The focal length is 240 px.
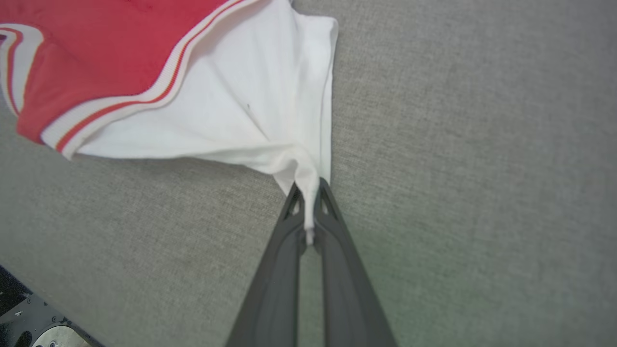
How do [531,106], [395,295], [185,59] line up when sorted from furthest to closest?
[185,59], [531,106], [395,295]

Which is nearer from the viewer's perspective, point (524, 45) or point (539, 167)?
point (539, 167)

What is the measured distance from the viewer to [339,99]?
140 millimetres

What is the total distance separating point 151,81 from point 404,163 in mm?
171

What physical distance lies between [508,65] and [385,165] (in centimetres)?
9.9

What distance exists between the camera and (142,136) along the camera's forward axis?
15.0 centimetres

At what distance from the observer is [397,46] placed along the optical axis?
13.9 cm

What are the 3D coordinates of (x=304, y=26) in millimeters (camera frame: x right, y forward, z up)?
(-2, 151, 94)

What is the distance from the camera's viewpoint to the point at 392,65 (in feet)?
0.451

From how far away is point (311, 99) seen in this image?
13.9cm

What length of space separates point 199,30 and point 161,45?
0.097 ft

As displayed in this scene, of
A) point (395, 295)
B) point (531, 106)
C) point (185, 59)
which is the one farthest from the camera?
point (185, 59)

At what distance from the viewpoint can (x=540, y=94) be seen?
5.04 inches

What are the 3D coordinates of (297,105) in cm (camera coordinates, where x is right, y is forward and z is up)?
(-0.6, 14.0, 3.9)

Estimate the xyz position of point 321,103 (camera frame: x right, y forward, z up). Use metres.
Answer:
(0.008, 0.138, 0.039)

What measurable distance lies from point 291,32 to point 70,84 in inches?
6.29

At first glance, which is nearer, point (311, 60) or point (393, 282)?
point (393, 282)

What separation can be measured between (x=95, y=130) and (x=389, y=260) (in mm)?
196

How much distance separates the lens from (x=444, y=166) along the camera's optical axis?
12.0cm

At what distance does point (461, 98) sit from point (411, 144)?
0.132 ft

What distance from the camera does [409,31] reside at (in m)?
0.141

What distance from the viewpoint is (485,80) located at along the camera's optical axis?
132 mm

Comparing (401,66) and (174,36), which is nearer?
(401,66)
